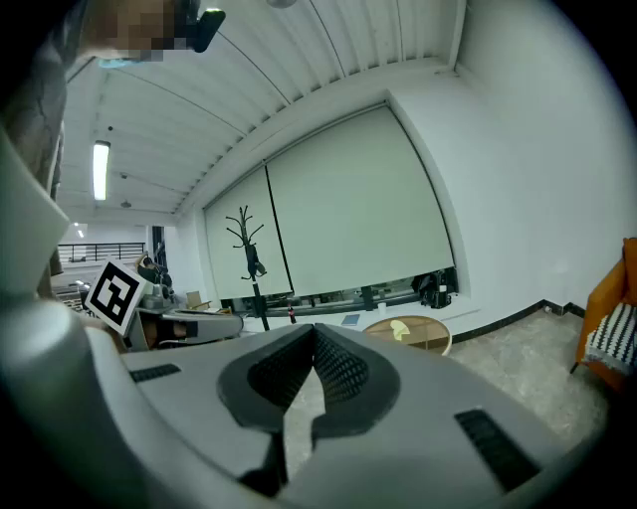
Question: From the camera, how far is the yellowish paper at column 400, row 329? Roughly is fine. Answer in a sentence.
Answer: From where the picture was taken, the yellowish paper at column 400, row 329 is about 79 centimeters away.

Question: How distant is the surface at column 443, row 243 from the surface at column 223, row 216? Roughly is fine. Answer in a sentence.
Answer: Measured in 3D, the distance from the surface at column 223, row 216 to the surface at column 443, row 243 is 309 centimeters.

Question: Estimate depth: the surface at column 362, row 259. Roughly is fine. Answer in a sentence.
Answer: Relative to the camera, the surface at column 362, row 259 sits at a depth of 145 centimeters.

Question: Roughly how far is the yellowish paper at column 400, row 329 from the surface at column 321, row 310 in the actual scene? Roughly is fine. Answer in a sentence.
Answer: Between the yellowish paper at column 400, row 329 and the surface at column 321, row 310, the distance is 110 centimeters.

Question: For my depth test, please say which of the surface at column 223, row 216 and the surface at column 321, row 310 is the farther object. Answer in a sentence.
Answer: Given the surface at column 223, row 216 and the surface at column 321, row 310, the farther one from the lens is the surface at column 223, row 216.

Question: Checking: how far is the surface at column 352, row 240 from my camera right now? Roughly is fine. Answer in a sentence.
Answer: The distance from the camera to the surface at column 352, row 240 is 148 centimeters.

